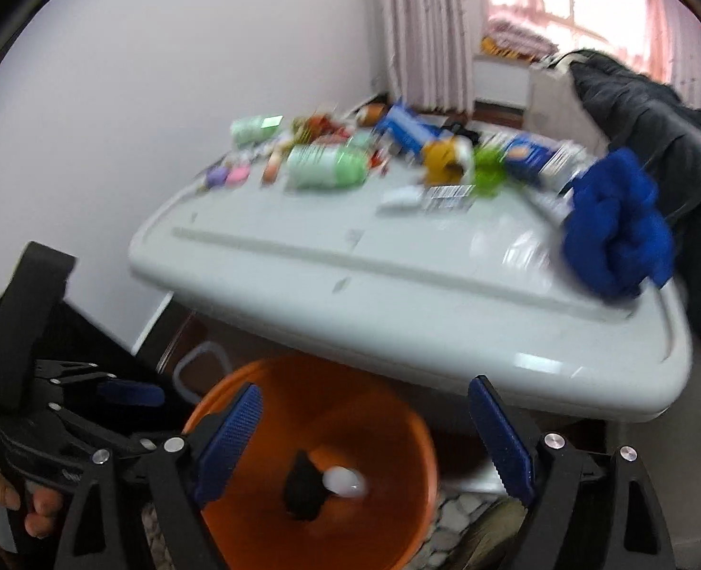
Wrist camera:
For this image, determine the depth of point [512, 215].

258 millimeters

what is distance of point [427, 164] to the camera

285 millimeters

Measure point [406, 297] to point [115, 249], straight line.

642 millimeters

